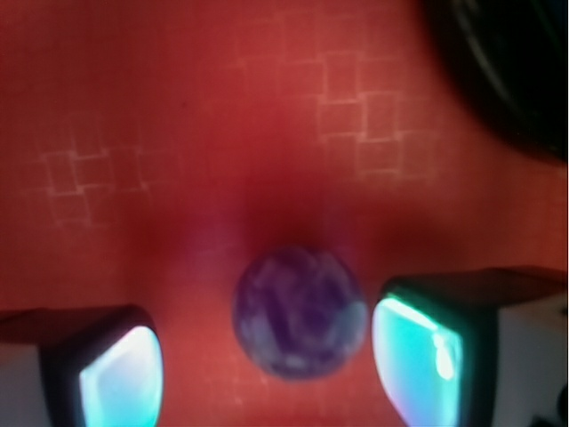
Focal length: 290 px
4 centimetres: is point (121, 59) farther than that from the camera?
Yes
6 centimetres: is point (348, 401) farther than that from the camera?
Yes
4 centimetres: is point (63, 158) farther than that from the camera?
Yes
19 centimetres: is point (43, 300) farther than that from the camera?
No
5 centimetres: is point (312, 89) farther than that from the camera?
Yes
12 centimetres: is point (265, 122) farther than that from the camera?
No
